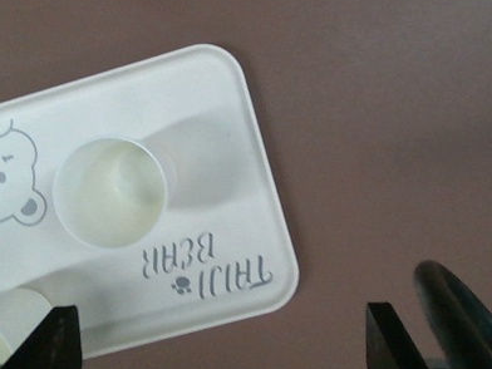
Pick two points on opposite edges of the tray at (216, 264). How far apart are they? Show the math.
Actual size ≈ 22.4 cm
Edges: (54, 88), (131, 345)
Size in pixels = √((131 - 54)² + (345 - 88)²) = 268 px
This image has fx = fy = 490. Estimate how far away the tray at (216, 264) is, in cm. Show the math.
Depth = focal length × actual size / size in pixels = 490 × 22.4 / 268 = 41.0 cm
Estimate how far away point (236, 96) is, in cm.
39.2
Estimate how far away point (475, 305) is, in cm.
11.4
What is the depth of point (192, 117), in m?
0.395
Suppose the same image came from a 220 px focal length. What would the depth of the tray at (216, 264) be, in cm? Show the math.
Depth = focal length × actual size / size in pixels = 220 × 22.4 / 268 = 18.4 cm
